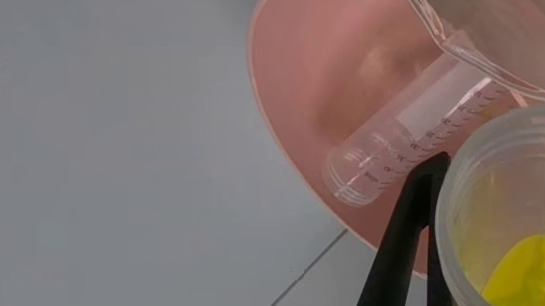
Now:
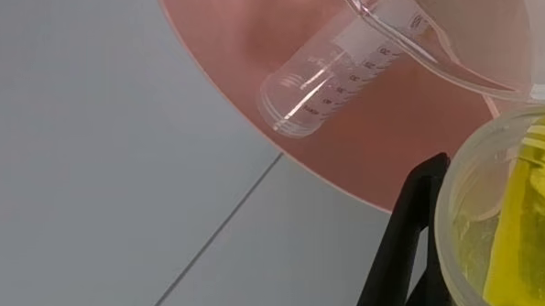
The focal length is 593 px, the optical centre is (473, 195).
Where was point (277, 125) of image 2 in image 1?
[338, 191]
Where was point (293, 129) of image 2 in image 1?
[354, 196]
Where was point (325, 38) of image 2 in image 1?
[389, 114]
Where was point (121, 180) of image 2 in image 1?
[182, 248]
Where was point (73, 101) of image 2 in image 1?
[154, 166]
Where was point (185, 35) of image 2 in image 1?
[266, 104]
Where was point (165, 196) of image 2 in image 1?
[219, 270]
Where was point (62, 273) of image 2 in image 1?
out of view
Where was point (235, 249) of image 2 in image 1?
out of view
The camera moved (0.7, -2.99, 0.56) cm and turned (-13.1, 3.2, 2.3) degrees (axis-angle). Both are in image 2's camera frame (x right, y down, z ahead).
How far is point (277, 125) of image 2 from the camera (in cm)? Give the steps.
Match in image 1: (338, 191)
Lens distortion: small
Corrected for the turn = (338, 191) rotated by (13.1, -3.2, -2.3) degrees = (295, 58)
Parallax in y = 58 - 125 = -67 px
Pixels from centre = 58 - 195 = -137 px
Depth = (focal length × move down - pixels from centre × move ahead) / parallax = (593 × (-2.99) - (-137) × 0.56) / (-67) = (-1773.07 - (-76.72)) / (-67) = -1696.35 / (-67) = 25.3 cm
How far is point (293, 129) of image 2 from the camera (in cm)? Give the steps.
Match in image 1: (354, 196)
Lens distortion: small
Corrected for the turn = (354, 196) rotated by (13.1, -3.2, -2.3) degrees = (313, 63)
Parallax in y = 63 - 129 = -66 px
Pixels from centre = 63 - 195 = -132 px
Depth = (focal length × move down - pixels from centre × move ahead) / parallax = (593 × (-2.99) - (-132) × 0.56) / (-66) = (-1773.07 - (-73.92)) / (-66) = -1699.15 / (-66) = 25.7 cm
